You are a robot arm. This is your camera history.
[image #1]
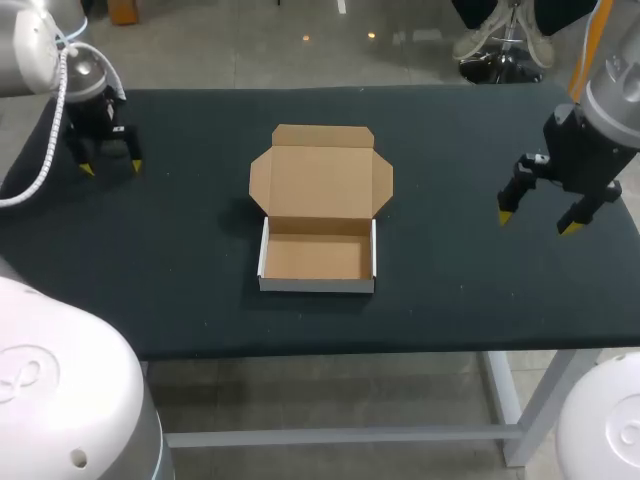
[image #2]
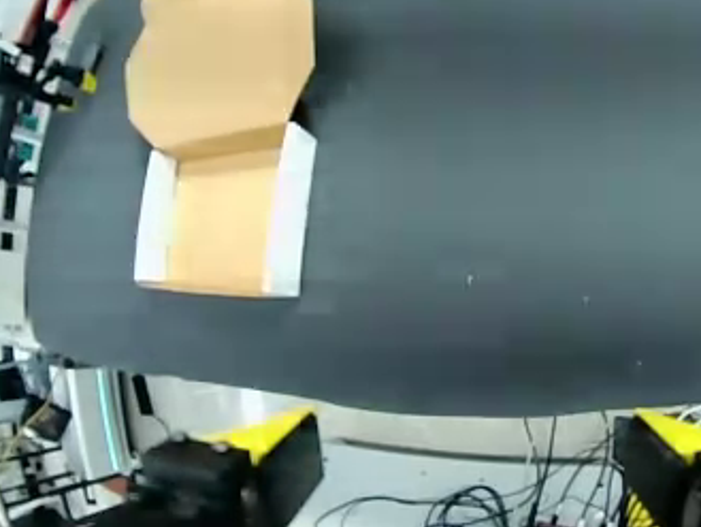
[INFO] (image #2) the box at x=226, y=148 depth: 43.0 centimetres.
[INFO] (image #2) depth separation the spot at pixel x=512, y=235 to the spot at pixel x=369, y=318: 5.0 centimetres.
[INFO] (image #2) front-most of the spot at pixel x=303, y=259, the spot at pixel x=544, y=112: The spot at pixel x=544, y=112.
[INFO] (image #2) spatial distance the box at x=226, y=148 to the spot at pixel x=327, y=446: 92.3 centimetres.
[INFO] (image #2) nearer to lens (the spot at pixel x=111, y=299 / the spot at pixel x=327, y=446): The spot at pixel x=111, y=299.
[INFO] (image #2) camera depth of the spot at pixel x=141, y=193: 52.8 centimetres.
